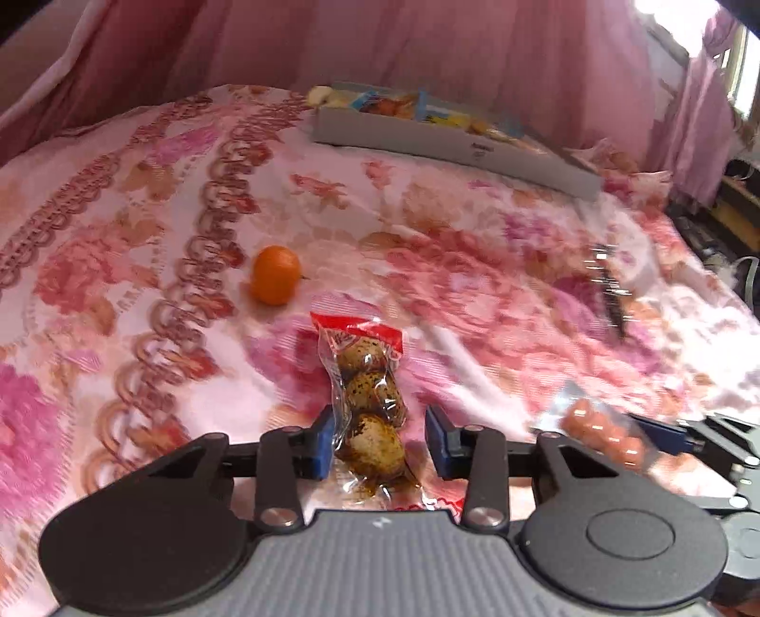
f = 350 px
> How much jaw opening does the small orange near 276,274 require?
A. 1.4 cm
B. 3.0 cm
B.
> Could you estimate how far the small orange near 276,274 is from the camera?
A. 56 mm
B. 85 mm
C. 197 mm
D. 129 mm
C.
